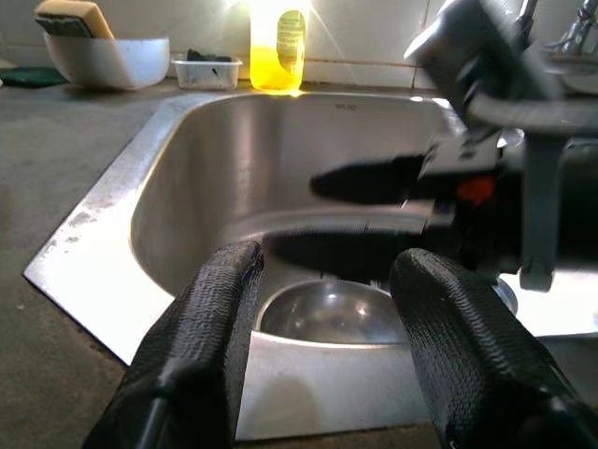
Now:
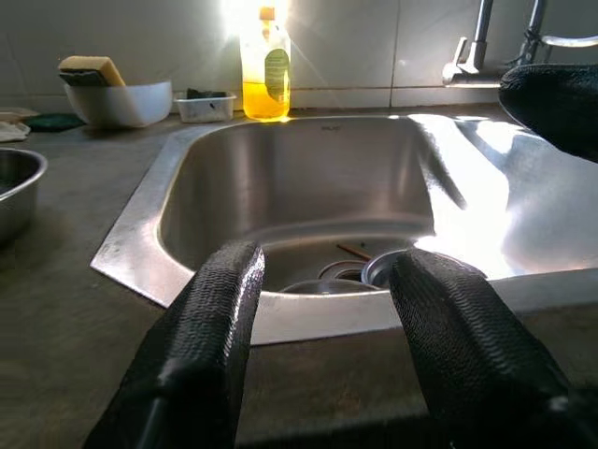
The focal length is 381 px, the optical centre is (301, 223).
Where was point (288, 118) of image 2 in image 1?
[299, 92]
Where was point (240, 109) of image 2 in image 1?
[246, 78]
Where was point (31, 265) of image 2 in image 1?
out of view
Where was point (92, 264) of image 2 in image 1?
[27, 271]
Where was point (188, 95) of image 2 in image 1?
[188, 57]
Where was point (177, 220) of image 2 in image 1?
[159, 206]
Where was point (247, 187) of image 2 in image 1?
[248, 166]
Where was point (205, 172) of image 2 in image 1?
[201, 147]
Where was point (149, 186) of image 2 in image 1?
[127, 161]
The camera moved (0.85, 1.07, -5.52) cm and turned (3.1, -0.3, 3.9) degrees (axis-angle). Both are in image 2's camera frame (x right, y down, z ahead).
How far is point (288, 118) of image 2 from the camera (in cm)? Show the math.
In image 1: (299, 92)
Lens distortion: small
Without the rotation = (299, 92) rotated by (-3.1, 0.3, -3.9) degrees = (293, 115)
Disparity in x = 293 − 288 = 5 px, too small to triangulate
Estimated depth ≈ 57.7 cm
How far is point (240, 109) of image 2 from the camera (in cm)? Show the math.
In image 1: (246, 78)
Lens distortion: small
Without the rotation = (246, 78) rotated by (-3.1, 0.3, -3.9) degrees = (240, 105)
Disparity in y = 105 − 109 = -4 px, too small to triangulate
Estimated depth ≈ 59.4 cm
